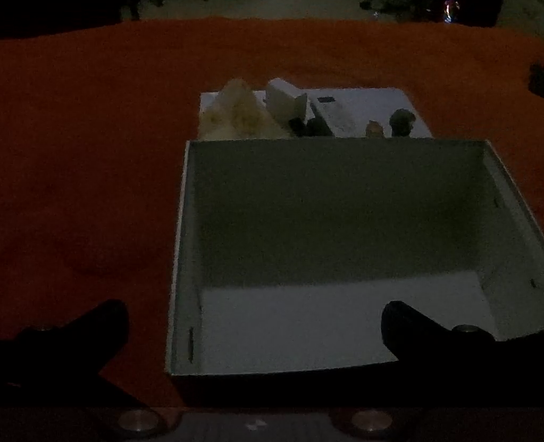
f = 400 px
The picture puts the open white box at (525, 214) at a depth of 35cm.
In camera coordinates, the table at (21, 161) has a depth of 56cm.
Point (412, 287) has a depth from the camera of 44cm.
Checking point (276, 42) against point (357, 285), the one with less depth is point (357, 285).
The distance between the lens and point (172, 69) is 76cm.
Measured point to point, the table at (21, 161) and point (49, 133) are 8cm apart.
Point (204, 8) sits 227cm from the camera.
